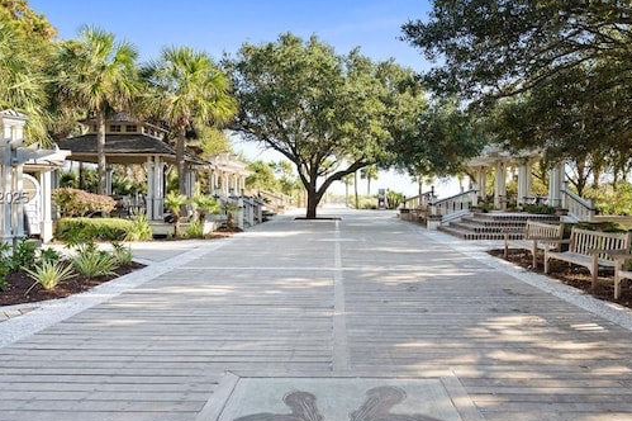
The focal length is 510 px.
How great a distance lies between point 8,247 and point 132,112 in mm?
11709

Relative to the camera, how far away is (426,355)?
457 centimetres

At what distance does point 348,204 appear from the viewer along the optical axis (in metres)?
57.9

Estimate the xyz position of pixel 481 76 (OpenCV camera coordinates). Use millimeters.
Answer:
(2866, -2307, 8710)

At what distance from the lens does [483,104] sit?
10.00m

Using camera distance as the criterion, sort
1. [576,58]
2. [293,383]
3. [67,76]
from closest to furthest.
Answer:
[293,383] → [576,58] → [67,76]

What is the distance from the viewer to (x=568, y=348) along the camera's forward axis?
4.77m

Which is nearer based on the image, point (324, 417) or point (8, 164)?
point (324, 417)

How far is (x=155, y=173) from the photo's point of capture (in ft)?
68.1

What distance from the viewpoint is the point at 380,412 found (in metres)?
3.35

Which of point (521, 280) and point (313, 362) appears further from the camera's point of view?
point (521, 280)

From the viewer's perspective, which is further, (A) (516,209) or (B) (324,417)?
(A) (516,209)

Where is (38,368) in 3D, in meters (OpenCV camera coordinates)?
(-2.27, 1.29, 4.33)

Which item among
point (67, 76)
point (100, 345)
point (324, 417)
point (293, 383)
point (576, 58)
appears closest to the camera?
point (324, 417)

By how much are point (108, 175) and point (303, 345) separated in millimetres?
22930

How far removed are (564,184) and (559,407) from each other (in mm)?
17845

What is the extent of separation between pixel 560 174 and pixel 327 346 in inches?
677

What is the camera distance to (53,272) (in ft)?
25.1

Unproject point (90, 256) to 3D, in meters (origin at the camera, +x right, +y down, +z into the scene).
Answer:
(-3.82, 0.78, 8.88)

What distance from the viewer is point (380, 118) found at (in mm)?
24300

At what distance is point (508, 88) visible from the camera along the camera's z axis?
982 cm

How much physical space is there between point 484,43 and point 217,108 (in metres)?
11.8

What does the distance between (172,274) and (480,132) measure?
794 cm
